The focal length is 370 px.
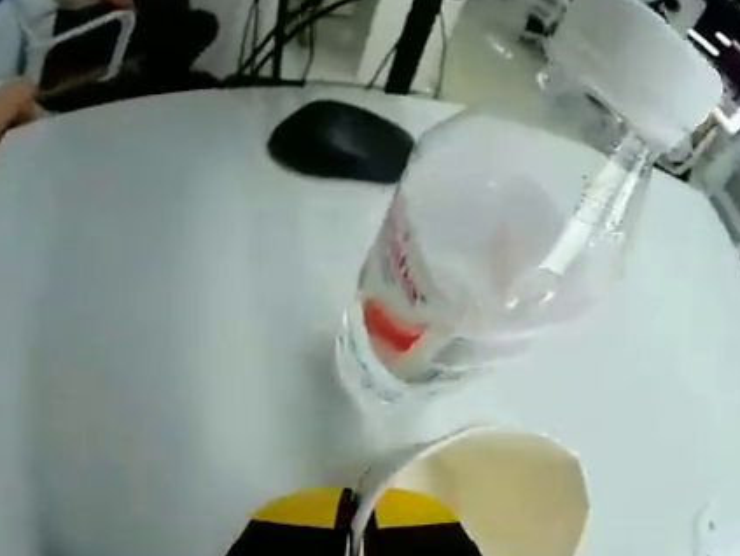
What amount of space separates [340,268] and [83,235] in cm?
16.3

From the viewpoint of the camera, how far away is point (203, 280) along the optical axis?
18.3 centimetres

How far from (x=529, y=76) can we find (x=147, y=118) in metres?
2.995

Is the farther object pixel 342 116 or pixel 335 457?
pixel 342 116

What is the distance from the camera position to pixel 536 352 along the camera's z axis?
0.216 meters

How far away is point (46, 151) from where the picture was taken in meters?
0.201

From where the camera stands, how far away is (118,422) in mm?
133

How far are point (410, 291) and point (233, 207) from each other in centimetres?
16.0

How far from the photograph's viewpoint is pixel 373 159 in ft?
0.777

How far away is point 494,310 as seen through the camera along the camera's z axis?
78 mm

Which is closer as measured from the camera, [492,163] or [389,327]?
[492,163]

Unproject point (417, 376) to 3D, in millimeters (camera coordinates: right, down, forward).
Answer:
(15, 30, 111)

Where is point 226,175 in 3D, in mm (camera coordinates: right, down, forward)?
(-93, -69, 224)

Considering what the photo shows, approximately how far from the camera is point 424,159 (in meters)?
0.088

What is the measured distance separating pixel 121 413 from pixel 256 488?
0.073 meters

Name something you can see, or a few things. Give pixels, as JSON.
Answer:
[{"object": "water bottle", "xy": [478, 261]}]

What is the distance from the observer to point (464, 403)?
0.609 feet
